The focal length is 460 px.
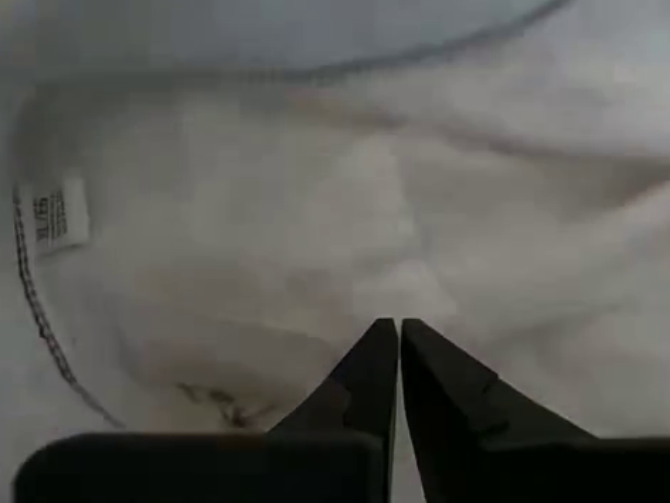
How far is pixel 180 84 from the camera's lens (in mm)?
139

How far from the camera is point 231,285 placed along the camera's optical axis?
13.2cm

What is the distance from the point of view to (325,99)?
139mm

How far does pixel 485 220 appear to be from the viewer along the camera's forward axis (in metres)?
0.138

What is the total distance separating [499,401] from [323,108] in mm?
103

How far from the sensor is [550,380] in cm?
13.5

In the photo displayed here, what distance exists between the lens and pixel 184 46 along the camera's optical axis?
13.4 cm

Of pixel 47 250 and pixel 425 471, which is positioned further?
pixel 47 250

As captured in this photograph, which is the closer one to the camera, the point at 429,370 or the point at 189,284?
the point at 429,370

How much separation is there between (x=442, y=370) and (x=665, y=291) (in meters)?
0.106

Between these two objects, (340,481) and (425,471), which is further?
(425,471)

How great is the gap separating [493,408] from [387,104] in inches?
3.94

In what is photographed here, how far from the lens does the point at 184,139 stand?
5.50 inches

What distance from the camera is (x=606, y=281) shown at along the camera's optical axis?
13.6 centimetres

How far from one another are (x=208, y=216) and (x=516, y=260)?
9.2 centimetres

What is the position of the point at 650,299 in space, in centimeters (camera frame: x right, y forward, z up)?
(9.9, 13.7, -1.5)

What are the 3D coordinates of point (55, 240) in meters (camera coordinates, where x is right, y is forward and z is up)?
(-0.081, 0.136, 0.003)
